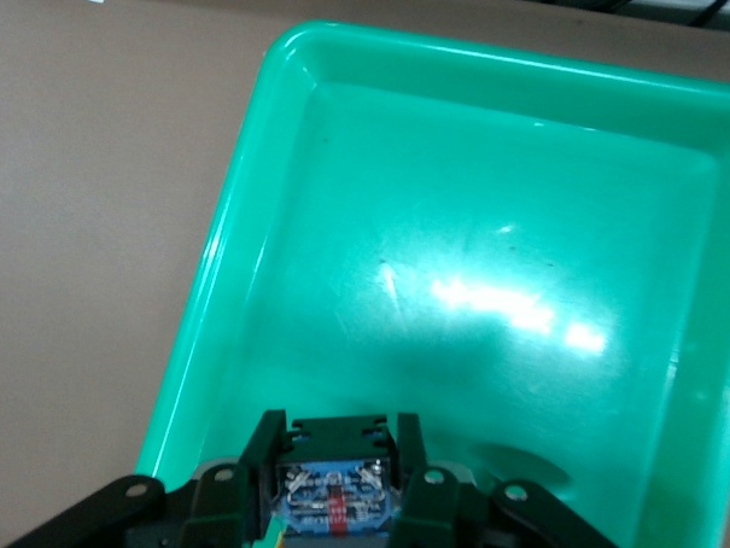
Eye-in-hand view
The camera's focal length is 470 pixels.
In terms of distance from the camera, does the surface at x=363, y=15 exceed the surface at x=479, y=367?
Answer:
Yes
Checking: how far is the green tray floor at x=491, y=295 from my camera right now? Measure in centimeters. Tell me briefly.
Answer:
23.0cm.
Assess if the surface at x=632, y=435 is at a larger distance from the camera than the surface at x=216, y=441.
Answer:
No
What depth would a depth sensor at the camera report for the surface at x=641, y=342? Measure in centimeters. Tell me briefly.
Answer:
Roughly 21.5cm from the viewpoint.
The surface at x=632, y=435 is how far from the green tray floor at x=491, y=295? Measure in centimeters. Tell me briefly.
Answer:
I get 9.0cm.
Find the distance between the surface at x=450, y=395 and the camera. Measure in centimeters. Tell me briefly.
Answer:
22.9cm from the camera.
